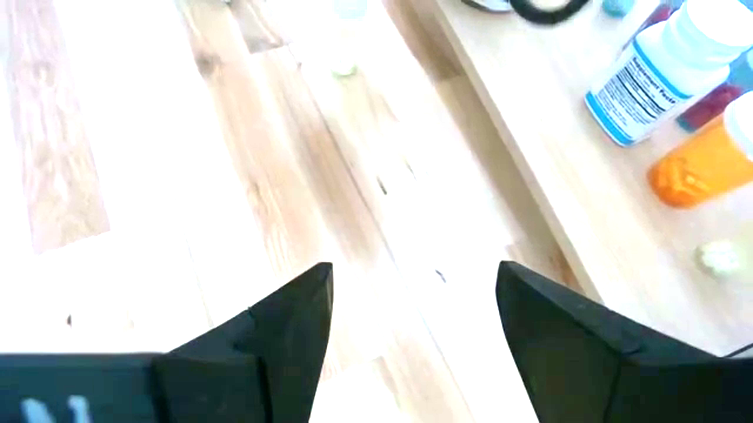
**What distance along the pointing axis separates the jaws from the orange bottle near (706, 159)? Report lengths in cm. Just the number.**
12.4

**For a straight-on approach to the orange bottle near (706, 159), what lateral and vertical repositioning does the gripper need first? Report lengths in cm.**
18.0 to the right, 0.9 up

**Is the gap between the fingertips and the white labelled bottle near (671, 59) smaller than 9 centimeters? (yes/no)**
No.

